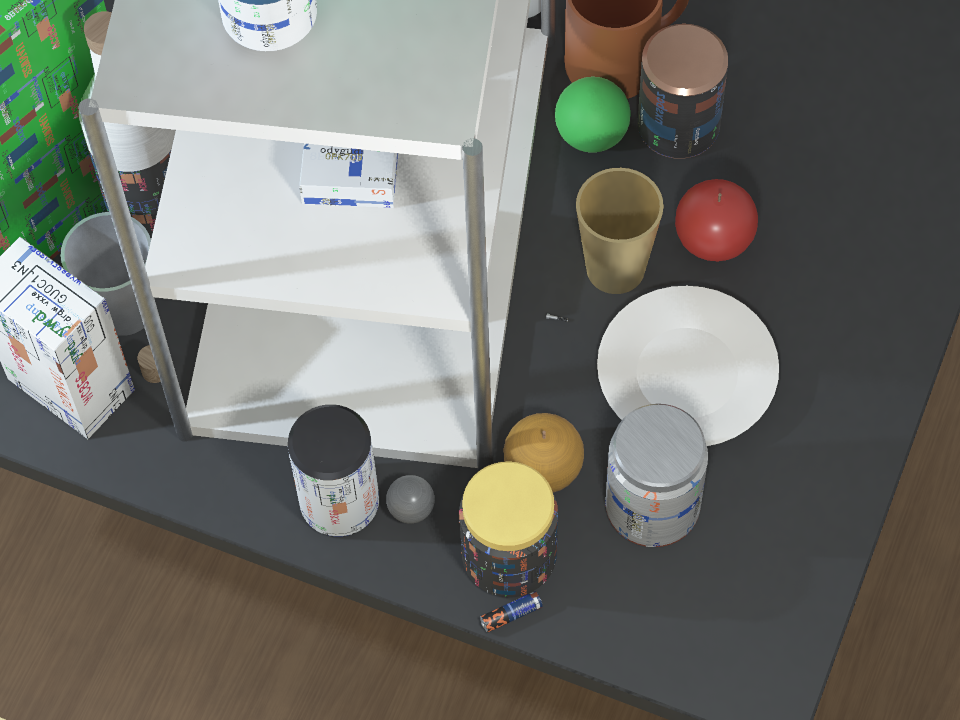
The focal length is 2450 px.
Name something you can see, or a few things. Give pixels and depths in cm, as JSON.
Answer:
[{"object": "jar", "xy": [656, 475], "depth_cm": 190.8}, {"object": "box", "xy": [59, 340], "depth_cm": 192.4}]

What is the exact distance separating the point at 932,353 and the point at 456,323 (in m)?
0.485

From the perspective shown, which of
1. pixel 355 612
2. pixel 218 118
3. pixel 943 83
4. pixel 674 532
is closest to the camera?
pixel 218 118

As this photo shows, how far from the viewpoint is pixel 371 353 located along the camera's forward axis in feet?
6.822

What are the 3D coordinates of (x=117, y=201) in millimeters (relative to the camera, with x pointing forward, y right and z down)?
(1714, -254, -111)

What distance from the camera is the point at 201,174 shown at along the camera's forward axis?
6.160ft

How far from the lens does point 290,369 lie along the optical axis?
81.64 inches

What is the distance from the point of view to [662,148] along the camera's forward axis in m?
2.169

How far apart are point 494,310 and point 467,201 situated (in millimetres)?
451

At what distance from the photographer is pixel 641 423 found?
1.929 m

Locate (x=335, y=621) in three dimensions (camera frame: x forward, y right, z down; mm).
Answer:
(2932, -173, 313)

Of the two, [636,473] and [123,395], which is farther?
[123,395]

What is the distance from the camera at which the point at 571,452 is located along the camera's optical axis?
78.53 inches

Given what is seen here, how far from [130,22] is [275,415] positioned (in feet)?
1.623

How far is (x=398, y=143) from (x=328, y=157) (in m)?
0.252

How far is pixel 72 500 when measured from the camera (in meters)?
3.011

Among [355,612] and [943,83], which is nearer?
[943,83]

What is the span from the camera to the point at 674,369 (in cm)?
208.2
